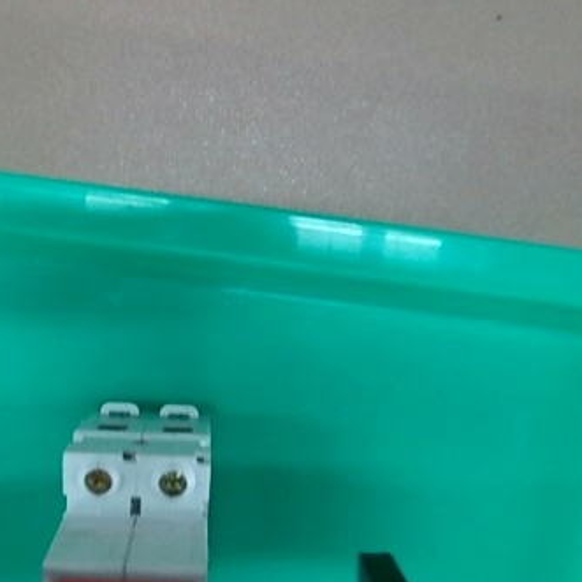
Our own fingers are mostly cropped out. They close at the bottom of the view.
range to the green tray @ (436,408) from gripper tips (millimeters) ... 94
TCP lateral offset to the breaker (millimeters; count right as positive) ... -7
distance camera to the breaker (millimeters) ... 142
